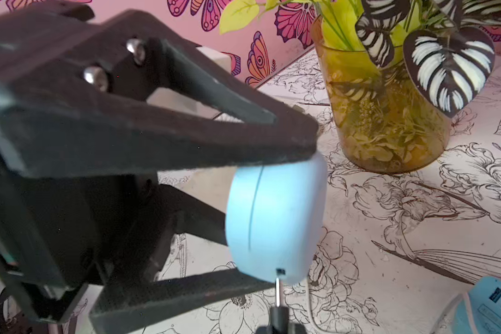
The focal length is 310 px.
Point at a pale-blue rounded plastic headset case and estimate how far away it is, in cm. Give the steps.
Location: (276, 216)
Endpoints: (265, 281), (282, 164)
Size in pixels = √((282 - 265)² + (281 - 164)²) = 118 px
Physical size ≈ 3.7 cm
Depth = focal length · physical size / size in pixels = 310 · 3.7 / 118 = 9.7 cm
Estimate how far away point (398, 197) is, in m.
0.370
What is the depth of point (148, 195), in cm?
15.0
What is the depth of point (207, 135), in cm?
8.2
